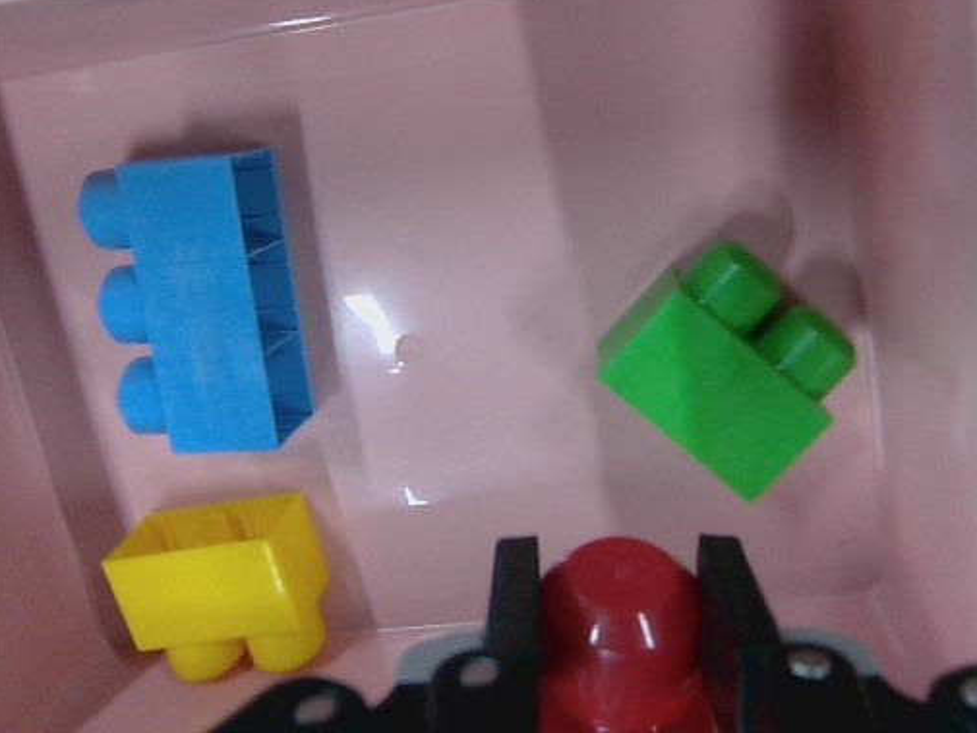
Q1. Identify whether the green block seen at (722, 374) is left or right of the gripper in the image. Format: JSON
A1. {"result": "right"}

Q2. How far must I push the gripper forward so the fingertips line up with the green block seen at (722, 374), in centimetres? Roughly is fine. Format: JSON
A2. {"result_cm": 11}

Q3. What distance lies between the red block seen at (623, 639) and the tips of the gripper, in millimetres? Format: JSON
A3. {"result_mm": 26}

